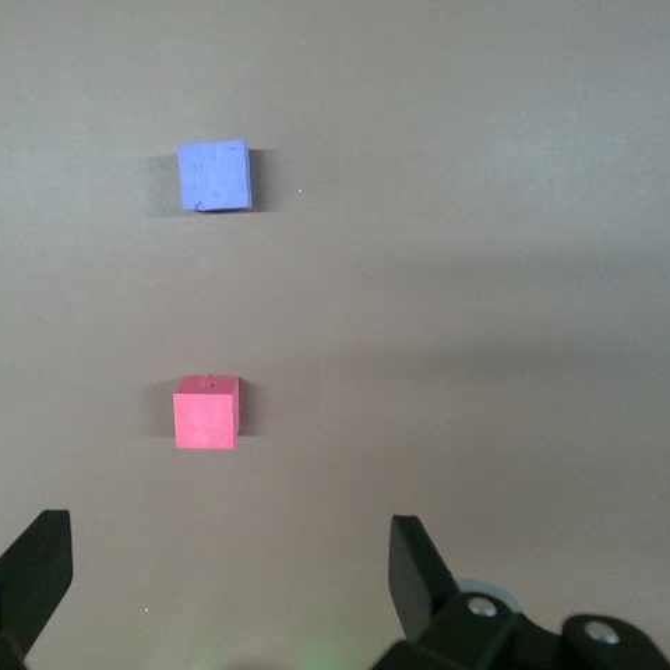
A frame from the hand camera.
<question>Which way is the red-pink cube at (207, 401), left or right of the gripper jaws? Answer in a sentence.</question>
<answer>With the gripper as reference, the red-pink cube at (207, 401) sits to the left.</answer>
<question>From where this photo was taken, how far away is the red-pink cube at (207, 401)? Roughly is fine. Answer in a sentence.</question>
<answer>The distance between the lens and the red-pink cube at (207, 401) is 54 cm.</answer>
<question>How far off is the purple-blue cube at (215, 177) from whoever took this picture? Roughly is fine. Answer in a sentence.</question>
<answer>The estimated depth of the purple-blue cube at (215, 177) from the camera is 49 cm.</answer>
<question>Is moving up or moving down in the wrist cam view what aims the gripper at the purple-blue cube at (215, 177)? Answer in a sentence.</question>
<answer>To aim directly at the purple-blue cube at (215, 177), the end effector must shift, in its own camera frame, up.</answer>
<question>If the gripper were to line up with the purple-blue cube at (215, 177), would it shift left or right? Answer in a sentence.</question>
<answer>With the gripper as reference, the purple-blue cube at (215, 177) sits to the left.</answer>
